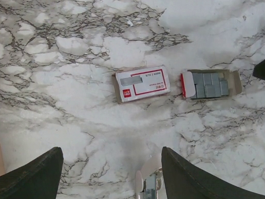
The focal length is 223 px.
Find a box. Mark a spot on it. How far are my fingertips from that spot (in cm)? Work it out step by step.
Where the fingertips would meet: pixel (111, 152), depth ≈ 14.9 cm
Box: pixel (143, 83), depth ≈ 28.0 cm
Ahead = object depth - fingertip depth = 28.0 - 14.9 = 13.1 cm
Right of the fingertips ≈ 3.3 cm
Down from the fingertips ≈ -7.0 cm
Straight-line distance = sqrt(ahead^2 + right^2 + down^2) = sqrt(13.1^2 + 3.3^2 + (-7.0)^2) = 15.2 cm
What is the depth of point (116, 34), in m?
0.29
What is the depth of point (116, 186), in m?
0.28
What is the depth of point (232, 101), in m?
0.33
